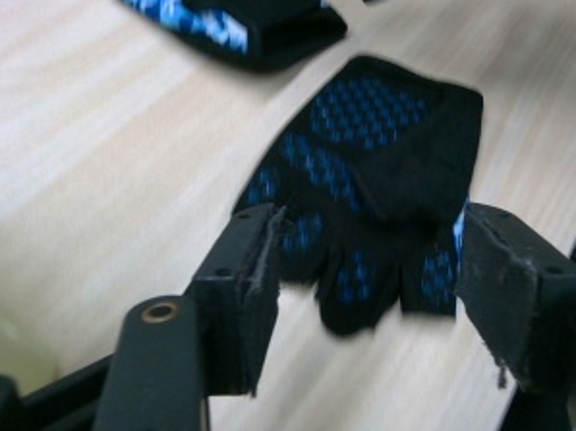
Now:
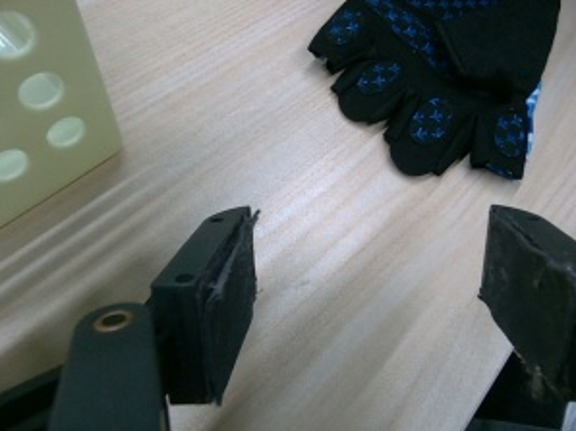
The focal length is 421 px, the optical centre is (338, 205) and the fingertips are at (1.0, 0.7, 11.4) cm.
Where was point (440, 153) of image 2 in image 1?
[370, 308]
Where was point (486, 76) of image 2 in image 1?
[408, 215]
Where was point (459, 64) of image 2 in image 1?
[378, 212]
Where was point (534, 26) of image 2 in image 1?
[454, 140]
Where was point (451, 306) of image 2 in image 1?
out of view
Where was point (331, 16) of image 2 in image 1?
[249, 178]
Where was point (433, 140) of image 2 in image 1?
[360, 301]
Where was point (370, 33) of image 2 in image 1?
[288, 190]
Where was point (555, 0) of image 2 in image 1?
[476, 100]
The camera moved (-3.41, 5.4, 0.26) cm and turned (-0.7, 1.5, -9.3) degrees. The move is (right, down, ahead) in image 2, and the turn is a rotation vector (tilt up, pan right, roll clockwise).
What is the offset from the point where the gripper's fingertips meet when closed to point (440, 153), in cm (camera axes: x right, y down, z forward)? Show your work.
In image 1: (370, 308)
Lens distortion: small
Corrected for the turn = (370, 308) rotated by (0.7, -1.5, 9.3) degrees = (342, 305)
Disparity in y = 305 − 153 = 152 px
Pixels from centre = 305 − 205 = 100 px
Depth = (focal length × move down − pixels from centre × move ahead) ÷ disparity = (421 × 5.4 − 100 × 0.26) ÷ 152 = (2273.4 − 26) ÷ 152 = 2247.4 ÷ 152 = 14.8 cm
Right of the camera = (x − centre x) × depth ÷ focal length = (440 − 338) × 14.8 ÷ 421 = 3.6 cm
Down from the camera = (y − centre y) × depth ÷ focal length = (153 − 205) × 14.8 ÷ 421 = -1.8 cm
From the fingertips = (right, down, depth) − fingertips = (3.6, -1.8, 14.8) − (1.0, 0.7, 11.4) = (2.6, -2.5, 3.4) cm
Would the fingertips close on that exact spot? no
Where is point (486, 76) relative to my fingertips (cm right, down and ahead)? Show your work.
In image 1: (408, 215)
Lens distortion: small
Corrected for the turn = (408, 215) rotated by (0.7, -1.5, 9.3) degrees = (395, 220)
Disparity in y = 220 − 76 = 144 px
Pixels from centre = 220 − 205 = 15 px
Depth = (focal length × move down − pixels from centre × move ahead) ÷ disparity = (421 × 5.4 − 15 × 0.26) ÷ 144 = (2273.4 − 3.9) ÷ 144 = 2269.5 ÷ 144 = 15.8 cm
Right of the camera = (x − centre x) × depth ÷ focal length = (486 − 338) × 15.8 ÷ 421 = 5.6 cm
Down from the camera = (y − centre y) × depth ÷ focal length = (76 − 205) × 15.8 ÷ 421 = -4.8 cm
From the fingertips = (right, down, depth) − fingertips = (5.6, -4.8, 15.8) − (1.0, 0.7, 11.4) = (4.6, -5.5, 4.4) cm
Would the fingertips close on that exact spot? no
